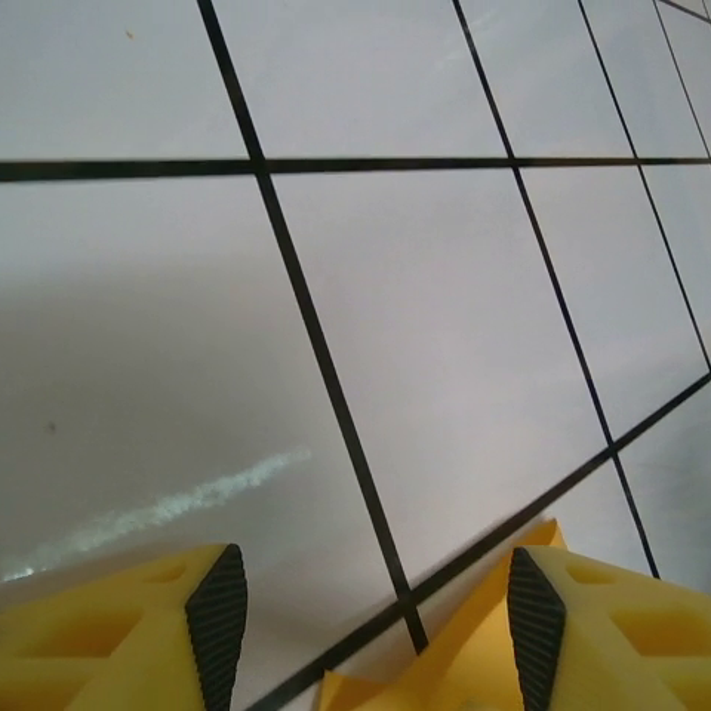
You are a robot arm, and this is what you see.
Q1. Verify: TCP axis passes within 0.02 m of the paper @ column 483, row 658.
A) Yes
B) No
A1. B

Q2. How far does the pale scuff @ column 151, row 511 sit to either side of the jaws?
A) left by 0.038 m
B) right by 0.038 m
A2. A

Q3. how far forward along the gripper's pointing direction is the pale scuff @ column 151, row 511 relative to the finger tips
A3. 0.007 m

Q4. Measured only along the gripper's pointing direction, how far away from the fingertips is the paper @ column 483, row 658?
A4. 0.020 m

